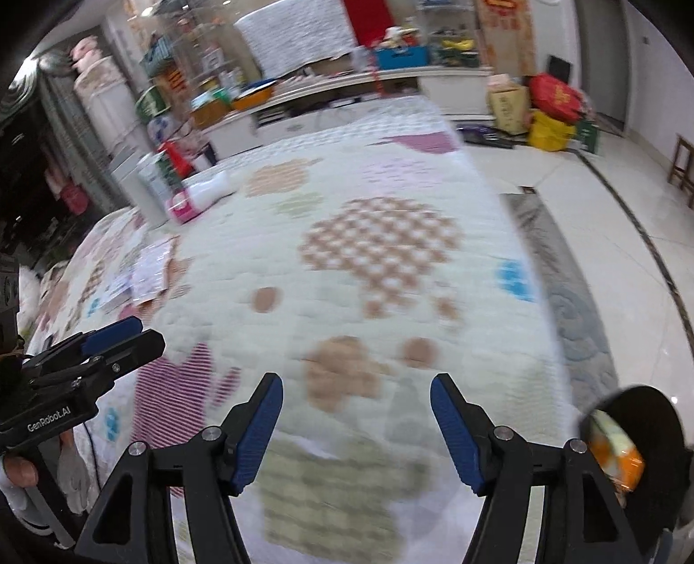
<question>Depth reading at the spot at x=415, y=321 in centimeters? Answer in JSON.</question>
<answer>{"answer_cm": 16.6}</answer>
<question>how far away is the spot at x=236, y=106 from the camera in this shot
In centimeters, please. Answer in JSON.</question>
<answer>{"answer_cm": 140.6}</answer>
<question>Is it the spot at x=261, y=111 or the spot at x=221, y=194 that's farther from the camera? Answer in JSON.</question>
<answer>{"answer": "spot at x=261, y=111"}</answer>
<question>Which of these two is further from the camera: the spot at x=496, y=142, the spot at x=403, y=400? Answer in JSON.</question>
<answer>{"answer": "spot at x=496, y=142"}</answer>
<question>How far from the camera would you say the spot at x=509, y=259 is in centimeters? Answer in JSON.</question>
<answer>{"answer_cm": 17.7}</answer>
<question>How far is the spot at x=236, y=106 to the spot at x=403, y=400 in centimeters? Answer in JSON.</question>
<answer>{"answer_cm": 190.3}</answer>
